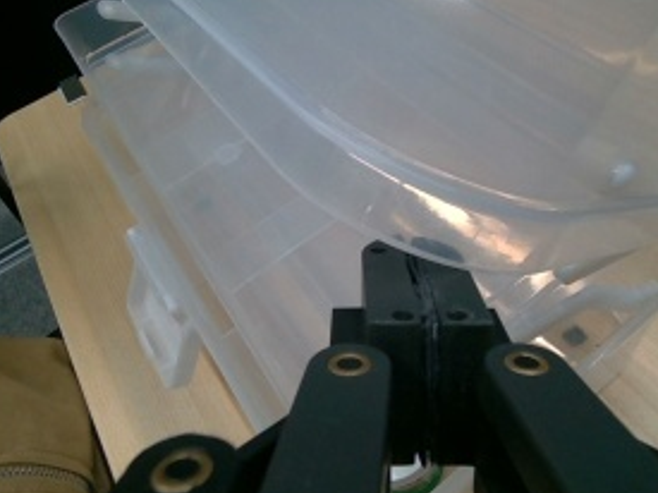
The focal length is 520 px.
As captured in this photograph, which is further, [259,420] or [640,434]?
[259,420]

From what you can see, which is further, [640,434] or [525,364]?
[640,434]

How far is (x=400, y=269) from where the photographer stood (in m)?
0.099

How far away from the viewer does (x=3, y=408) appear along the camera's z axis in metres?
0.288

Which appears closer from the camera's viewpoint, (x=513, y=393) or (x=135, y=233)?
(x=513, y=393)

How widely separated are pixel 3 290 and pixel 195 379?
3.946ft

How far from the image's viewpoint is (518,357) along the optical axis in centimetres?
7.1

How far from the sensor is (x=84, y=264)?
40.4 cm

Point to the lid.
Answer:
(527, 87)

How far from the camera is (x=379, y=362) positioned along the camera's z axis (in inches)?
2.78

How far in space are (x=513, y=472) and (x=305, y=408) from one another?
2.8cm

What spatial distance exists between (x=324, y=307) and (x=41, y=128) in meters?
0.385

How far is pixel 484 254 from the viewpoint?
0.390 ft

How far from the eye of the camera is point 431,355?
8.0 cm

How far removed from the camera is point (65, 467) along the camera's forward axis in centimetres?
28.2

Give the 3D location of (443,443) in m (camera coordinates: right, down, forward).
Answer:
(0.018, 0.031, 0.080)

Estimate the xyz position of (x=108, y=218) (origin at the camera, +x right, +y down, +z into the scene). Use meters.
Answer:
(-0.175, -0.022, 0.429)

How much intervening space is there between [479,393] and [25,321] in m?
1.355
